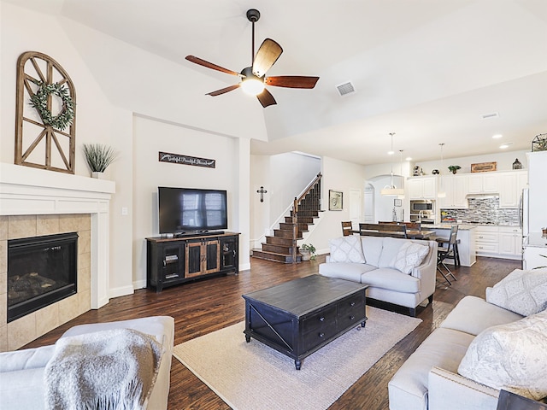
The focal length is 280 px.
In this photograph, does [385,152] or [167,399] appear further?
[385,152]

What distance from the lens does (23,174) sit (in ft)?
8.24

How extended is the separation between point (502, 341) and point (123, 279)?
4.42 m

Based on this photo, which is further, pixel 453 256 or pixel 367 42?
pixel 453 256

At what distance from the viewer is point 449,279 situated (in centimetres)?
498

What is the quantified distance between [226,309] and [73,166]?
264 cm

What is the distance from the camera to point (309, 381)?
2.09 meters

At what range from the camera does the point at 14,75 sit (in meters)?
2.71

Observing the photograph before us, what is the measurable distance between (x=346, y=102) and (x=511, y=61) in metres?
2.09

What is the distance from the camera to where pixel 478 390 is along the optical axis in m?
1.13

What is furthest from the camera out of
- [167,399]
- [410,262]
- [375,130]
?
[375,130]

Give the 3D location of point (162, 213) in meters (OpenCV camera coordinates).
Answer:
(-1.82, 0.13, 4.53)

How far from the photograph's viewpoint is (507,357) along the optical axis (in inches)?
42.7

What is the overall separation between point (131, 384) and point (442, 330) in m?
1.97

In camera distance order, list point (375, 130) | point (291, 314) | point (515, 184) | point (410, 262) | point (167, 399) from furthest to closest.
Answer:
point (515, 184), point (375, 130), point (410, 262), point (291, 314), point (167, 399)

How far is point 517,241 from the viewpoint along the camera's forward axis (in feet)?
22.6

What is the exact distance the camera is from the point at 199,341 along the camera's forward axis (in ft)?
8.86

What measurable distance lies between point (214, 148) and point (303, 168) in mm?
4308

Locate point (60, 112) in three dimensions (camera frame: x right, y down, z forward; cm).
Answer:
(-252, -109, 325)

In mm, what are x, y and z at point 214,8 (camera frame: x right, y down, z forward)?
(-642, -2152, 3018)

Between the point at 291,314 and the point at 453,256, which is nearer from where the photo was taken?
the point at 291,314

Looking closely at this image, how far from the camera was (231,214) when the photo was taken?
5.77 m

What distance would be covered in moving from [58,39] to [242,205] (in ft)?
12.0
